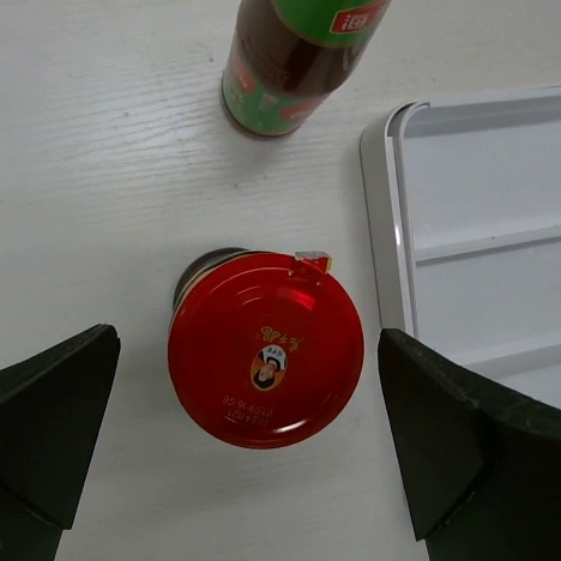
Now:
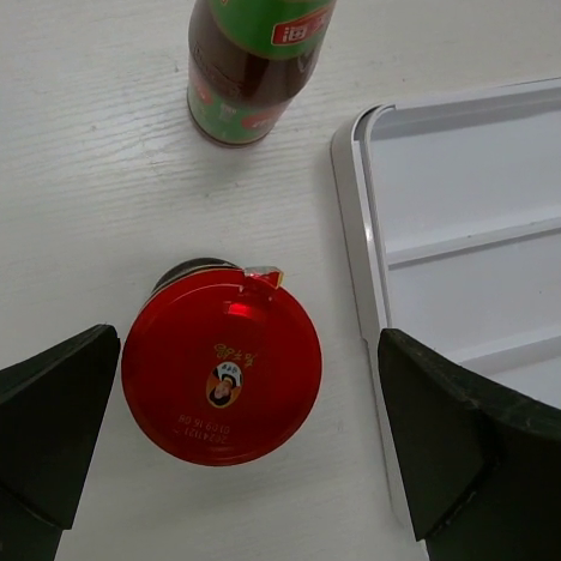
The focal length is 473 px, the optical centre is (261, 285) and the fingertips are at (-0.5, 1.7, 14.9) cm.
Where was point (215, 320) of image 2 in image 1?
[262, 304]
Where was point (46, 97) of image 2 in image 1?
[80, 82]
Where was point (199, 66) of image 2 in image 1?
[246, 53]
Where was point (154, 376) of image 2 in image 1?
[200, 358]
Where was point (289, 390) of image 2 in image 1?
[331, 374]
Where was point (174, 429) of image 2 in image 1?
[217, 411]
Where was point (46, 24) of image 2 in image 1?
[84, 9]
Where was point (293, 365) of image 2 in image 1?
[336, 349]
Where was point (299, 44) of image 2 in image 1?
[354, 34]
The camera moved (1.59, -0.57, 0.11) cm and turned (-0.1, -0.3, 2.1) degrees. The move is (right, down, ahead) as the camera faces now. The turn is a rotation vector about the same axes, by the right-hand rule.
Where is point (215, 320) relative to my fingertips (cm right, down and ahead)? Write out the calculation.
Match in image 1: (262, 304)
Lens distortion: small
Corrected for the turn = (262, 304) rotated by (0.1, 0.3, -2.1) degrees = (265, 303)
Disparity in x = 265 - 215 = 50 px
Pixels from centre = 265 - 261 = 4 px
Depth = (focal length * move right - pixels from centre * move ahead) / disparity = (473 * 1.59 - 4 * 0.11) / 50 = (752.07 - 0.44) / 50 = 751.63 / 50 = 15.0 cm
Right of the camera = (x - centre x) * depth / focal length = (215 - 261) * 15.0 / 473 = -1.5 cm
Down from the camera = (y - centre y) * depth / focal length = (320 - 285) * 15.0 / 473 = 1.1 cm
From the fingertips = (right, down, depth) - fingertips = (-1.5, 1.1, 15.0) - (-0.5, 1.7, 14.9) = (-1.0, -0.6, 0.1) cm
Would closing now pinch that exact spot? yes
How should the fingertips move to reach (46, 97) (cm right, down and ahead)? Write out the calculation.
Match in image 1: (80, 82)
Lens distortion: small
Corrected for the turn = (80, 82) rotated by (0.1, 0.3, -2.1) degrees = (75, 88)
Disparity in x = 75 - 46 = 29 px
Pixels from centre = 75 - 261 = -186 px
Depth = (focal length * move right - pixels from centre * move ahead) / disparity = (473 * 1.59 - (-186) * 0.11) / 29 = (752.07 - (-20.46)) / 29 = 772.53 / 29 = 26.6 cm
Right of the camera ~ -12.3 cm
Down from the camera ~ -10.7 cm
From the fingertips = (right, down, depth) - fingertips = (-12.3, -10.7, 26.6) - (-0.5, 1.7, 14.9) = (-11.8, -12.4, 11.7) cm
Would closing now pinch that exact spot? no
